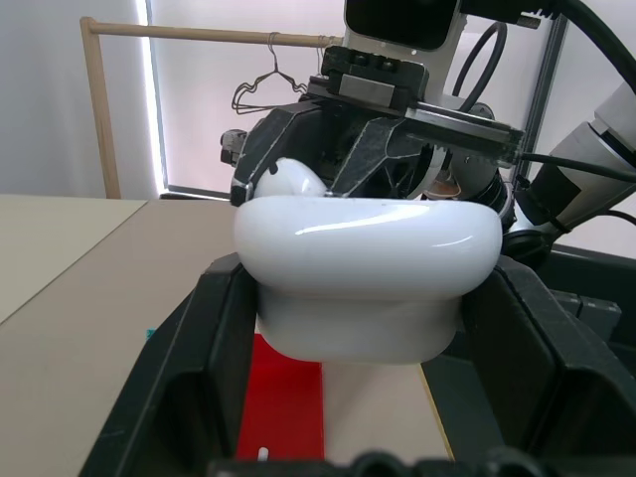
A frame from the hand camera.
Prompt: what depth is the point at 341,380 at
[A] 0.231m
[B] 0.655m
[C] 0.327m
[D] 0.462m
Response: [C] 0.327m

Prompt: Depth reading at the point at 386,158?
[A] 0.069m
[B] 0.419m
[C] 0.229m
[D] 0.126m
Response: [D] 0.126m

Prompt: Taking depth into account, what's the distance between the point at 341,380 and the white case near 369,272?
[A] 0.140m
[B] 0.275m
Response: [B] 0.275m

